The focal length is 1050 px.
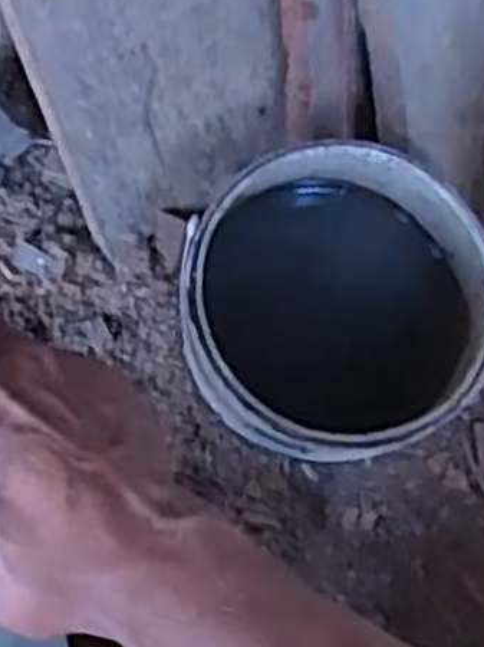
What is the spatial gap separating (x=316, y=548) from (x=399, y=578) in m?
0.06

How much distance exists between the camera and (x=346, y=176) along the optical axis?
0.67 meters

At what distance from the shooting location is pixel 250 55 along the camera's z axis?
0.74 metres

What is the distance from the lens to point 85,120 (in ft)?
2.24

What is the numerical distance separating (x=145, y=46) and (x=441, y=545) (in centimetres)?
40.3

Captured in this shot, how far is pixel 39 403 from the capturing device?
373mm

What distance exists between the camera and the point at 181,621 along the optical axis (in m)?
0.36

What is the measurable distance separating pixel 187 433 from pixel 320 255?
0.17 m

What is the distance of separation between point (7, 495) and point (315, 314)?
1.296 feet

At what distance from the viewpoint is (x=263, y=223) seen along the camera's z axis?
0.71 m

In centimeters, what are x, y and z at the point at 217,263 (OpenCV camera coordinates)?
(-1.7, -4.1, 71.8)

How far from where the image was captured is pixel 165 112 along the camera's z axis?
0.72 meters

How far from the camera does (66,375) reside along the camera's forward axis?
15.41 inches

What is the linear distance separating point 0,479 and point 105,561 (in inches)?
1.72

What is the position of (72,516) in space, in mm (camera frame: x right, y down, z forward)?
(-57, 63, 359)

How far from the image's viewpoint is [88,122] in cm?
68.6

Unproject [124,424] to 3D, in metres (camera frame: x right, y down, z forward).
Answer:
(-0.043, 0.036, 0.390)

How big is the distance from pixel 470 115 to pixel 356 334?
0.17 meters
